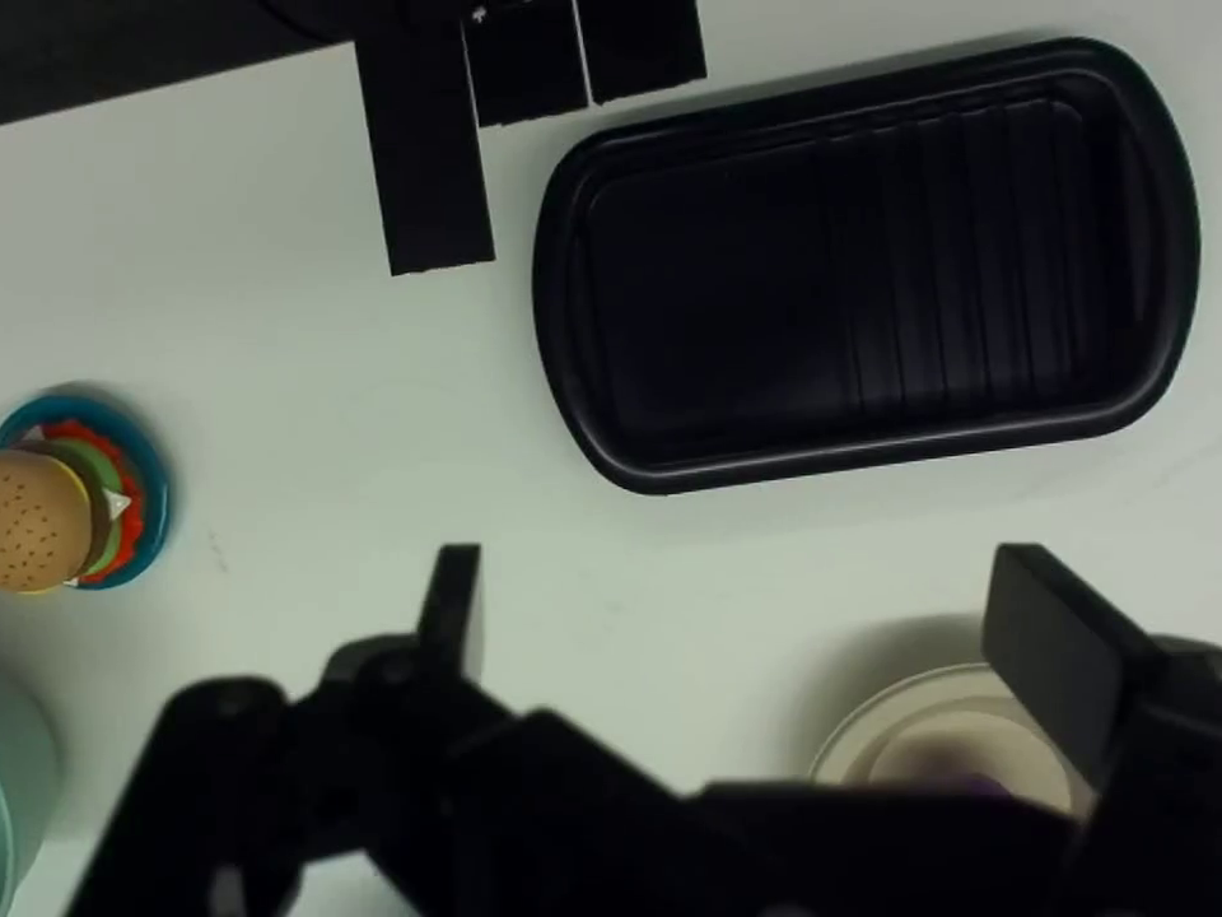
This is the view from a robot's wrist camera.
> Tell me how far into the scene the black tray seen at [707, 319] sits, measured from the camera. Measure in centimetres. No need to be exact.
40 cm or so.
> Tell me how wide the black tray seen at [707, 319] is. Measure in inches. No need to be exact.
The black tray seen at [707, 319]: about 6 in.
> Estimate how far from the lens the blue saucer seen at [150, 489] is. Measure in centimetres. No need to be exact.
That's 45 cm.
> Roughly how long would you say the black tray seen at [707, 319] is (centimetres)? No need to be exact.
26 cm.
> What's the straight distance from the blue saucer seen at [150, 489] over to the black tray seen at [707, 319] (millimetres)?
Best guess: 277 mm.
